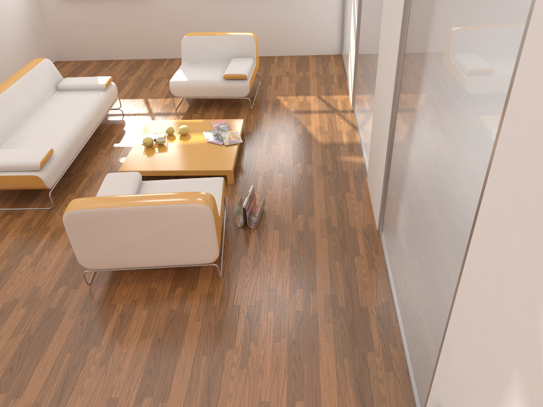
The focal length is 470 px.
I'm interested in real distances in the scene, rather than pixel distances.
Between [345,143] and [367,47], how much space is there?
3.04 ft

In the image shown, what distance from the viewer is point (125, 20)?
669cm

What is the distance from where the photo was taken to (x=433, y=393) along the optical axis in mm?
2014

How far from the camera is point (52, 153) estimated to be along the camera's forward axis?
12.9ft

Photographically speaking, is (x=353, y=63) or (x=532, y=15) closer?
(x=532, y=15)

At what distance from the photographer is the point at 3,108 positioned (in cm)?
430

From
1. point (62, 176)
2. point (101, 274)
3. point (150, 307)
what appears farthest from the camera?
point (62, 176)

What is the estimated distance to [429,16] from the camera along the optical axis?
214 centimetres

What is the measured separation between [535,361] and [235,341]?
1.89 meters

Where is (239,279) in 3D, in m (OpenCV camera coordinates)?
(-0.21, 0.51, 3.17)

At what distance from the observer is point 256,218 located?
12.1 ft

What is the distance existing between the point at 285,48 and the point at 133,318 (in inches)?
196

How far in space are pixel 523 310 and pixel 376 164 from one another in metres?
2.43

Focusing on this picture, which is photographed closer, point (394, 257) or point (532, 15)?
point (532, 15)

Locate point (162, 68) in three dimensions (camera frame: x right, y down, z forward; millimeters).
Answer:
(-1536, -1903, 6629)

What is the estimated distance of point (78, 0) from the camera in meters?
6.56

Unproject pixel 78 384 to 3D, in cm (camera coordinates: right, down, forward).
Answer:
(-106, 99, 257)

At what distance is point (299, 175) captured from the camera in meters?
4.21

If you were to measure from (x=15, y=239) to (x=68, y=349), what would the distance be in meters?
1.31

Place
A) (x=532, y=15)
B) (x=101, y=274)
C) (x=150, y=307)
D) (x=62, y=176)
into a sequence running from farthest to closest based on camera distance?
(x=62, y=176)
(x=101, y=274)
(x=150, y=307)
(x=532, y=15)

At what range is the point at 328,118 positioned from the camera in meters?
5.12

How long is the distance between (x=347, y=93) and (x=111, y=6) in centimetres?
358

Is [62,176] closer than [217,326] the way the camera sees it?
No
